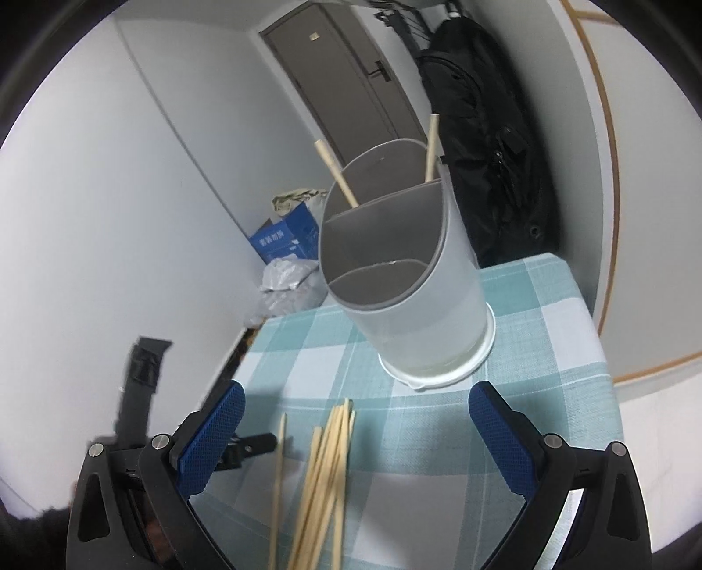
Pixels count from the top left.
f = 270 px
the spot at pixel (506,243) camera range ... 35 cm
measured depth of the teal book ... not in frame
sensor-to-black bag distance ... 27 cm
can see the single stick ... 1
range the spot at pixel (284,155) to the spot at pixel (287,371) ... 189 cm
